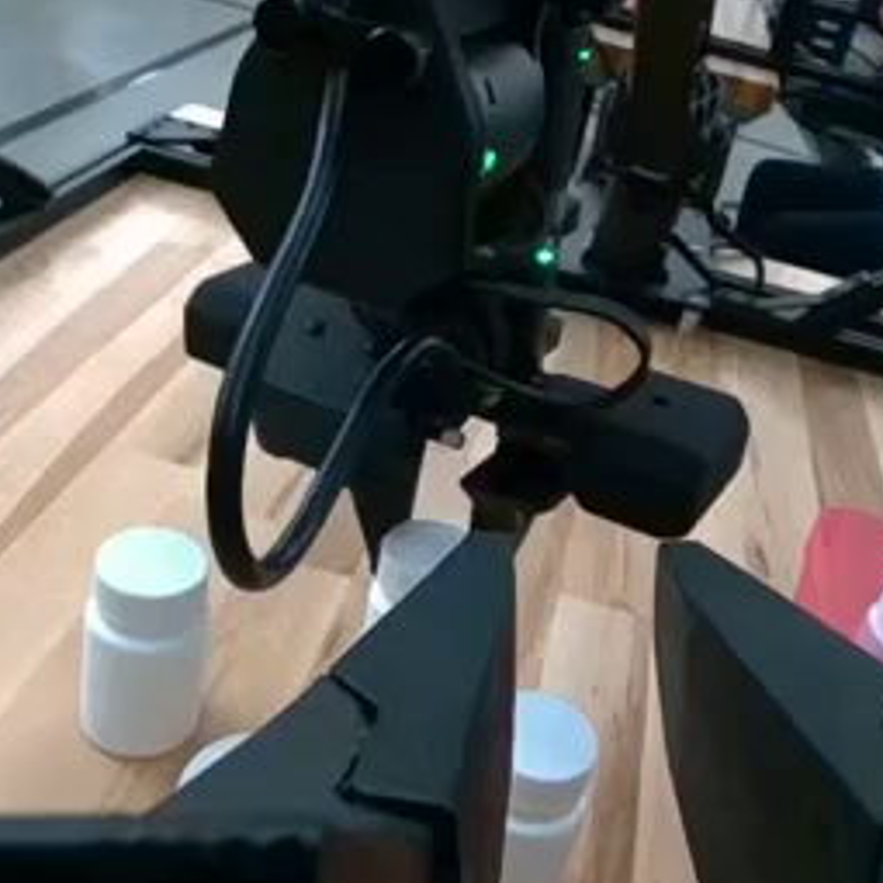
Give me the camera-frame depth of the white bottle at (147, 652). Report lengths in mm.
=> Approx. 354 mm
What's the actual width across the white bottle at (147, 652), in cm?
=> Approx. 3.8 cm
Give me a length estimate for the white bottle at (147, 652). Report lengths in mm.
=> Approx. 78 mm
